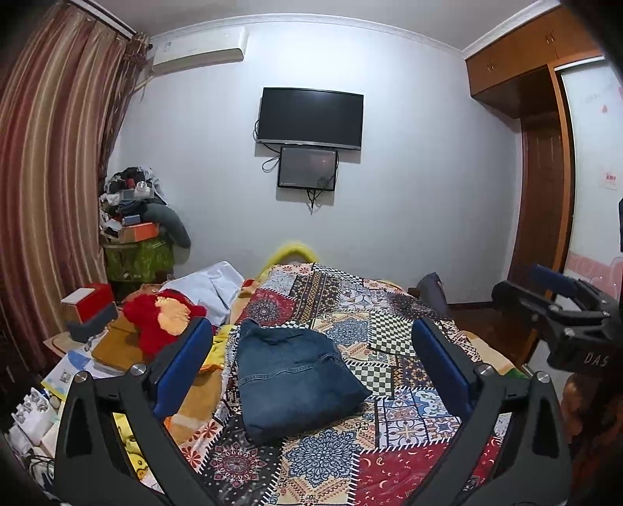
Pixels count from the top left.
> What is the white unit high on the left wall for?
Cooling the room
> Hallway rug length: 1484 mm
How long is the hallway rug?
The hallway rug is 1484 mm long.
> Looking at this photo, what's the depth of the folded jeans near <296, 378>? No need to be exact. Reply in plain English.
0.4 meters.
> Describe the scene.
This is a cluttered bedroom seen from behind black gripper arms with blue pads. Folded denim lies on a patterned patchwork bedcover, with piles of belongings to the left. Striped curtains hang on the left, and wooden cabinets are on the right.
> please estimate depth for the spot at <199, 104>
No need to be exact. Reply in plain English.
Roughly 1.5 meters from the viewpoint.
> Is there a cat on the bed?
No, there is no cat on the bed.
